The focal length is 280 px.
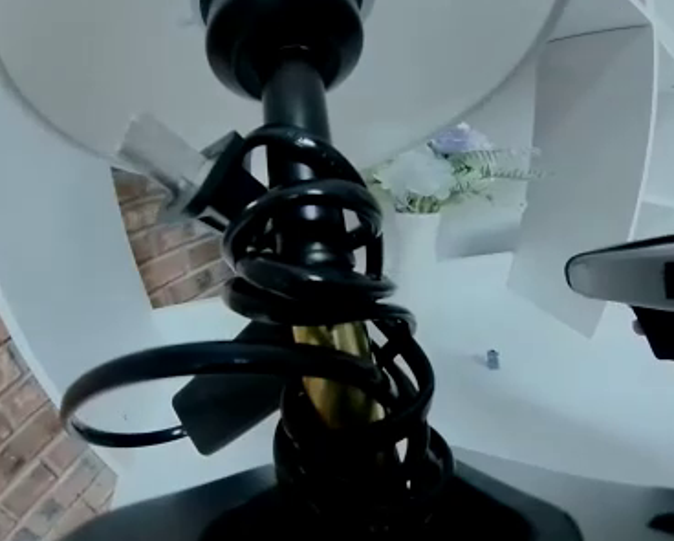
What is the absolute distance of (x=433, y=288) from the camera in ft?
1.108

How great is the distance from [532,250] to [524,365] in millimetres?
259

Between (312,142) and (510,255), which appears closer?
(312,142)

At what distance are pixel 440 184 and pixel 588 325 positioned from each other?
1.244ft

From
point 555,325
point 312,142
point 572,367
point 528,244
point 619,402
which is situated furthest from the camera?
point 528,244

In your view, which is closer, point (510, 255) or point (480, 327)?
point (480, 327)

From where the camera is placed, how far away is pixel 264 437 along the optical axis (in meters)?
0.270

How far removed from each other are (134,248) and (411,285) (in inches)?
18.93

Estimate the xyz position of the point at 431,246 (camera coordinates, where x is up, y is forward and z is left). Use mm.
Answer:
(30, 320, -112)

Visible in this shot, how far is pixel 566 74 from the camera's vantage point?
31.9cm

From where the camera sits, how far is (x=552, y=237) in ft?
1.361

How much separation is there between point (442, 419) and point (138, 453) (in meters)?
0.351

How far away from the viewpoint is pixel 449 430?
0.823ft

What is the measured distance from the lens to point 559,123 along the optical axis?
35.9 centimetres

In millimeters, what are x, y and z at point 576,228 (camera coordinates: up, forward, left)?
(83, 363, -394)

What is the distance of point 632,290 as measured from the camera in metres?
0.101

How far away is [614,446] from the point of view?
0.578 feet
